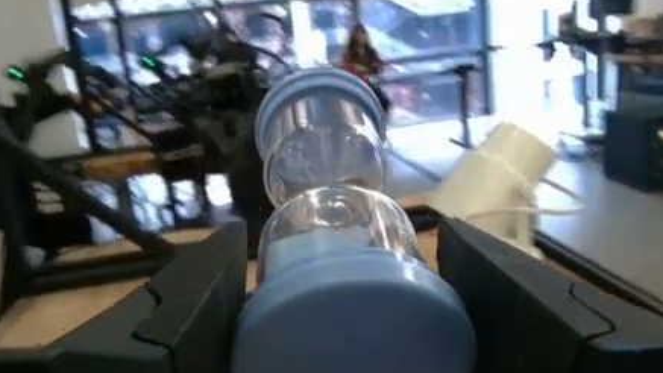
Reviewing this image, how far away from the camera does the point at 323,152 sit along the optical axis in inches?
4.94

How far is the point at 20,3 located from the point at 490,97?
403.5cm

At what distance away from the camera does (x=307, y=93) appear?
146 millimetres

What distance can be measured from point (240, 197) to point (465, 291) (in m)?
0.654

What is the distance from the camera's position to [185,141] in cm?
55.0

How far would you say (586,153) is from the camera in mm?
3954

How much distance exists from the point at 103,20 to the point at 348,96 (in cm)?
442.2

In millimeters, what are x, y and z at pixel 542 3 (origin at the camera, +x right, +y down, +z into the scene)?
(1989, -1732, 4682)

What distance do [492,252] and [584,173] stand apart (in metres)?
4.042

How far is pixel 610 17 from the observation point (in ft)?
12.051

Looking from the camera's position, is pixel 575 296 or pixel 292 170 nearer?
pixel 575 296

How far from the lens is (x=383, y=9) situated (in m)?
4.518

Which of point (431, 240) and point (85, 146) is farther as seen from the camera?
point (85, 146)

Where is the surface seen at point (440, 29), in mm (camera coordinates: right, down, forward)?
(1019, -1477, 4628)

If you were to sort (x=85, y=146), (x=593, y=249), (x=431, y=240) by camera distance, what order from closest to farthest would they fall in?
(x=431, y=240) < (x=85, y=146) < (x=593, y=249)

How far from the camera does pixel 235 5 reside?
4.306 meters

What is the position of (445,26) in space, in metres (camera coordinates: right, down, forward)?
(1.062, -1.506, 4.630)

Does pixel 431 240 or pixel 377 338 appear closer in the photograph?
pixel 377 338

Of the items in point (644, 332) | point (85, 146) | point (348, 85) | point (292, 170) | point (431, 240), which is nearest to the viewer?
point (644, 332)

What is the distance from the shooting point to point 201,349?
69 mm

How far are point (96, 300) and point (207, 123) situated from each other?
332 millimetres

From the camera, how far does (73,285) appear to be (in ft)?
2.348

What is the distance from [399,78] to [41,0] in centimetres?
301.7
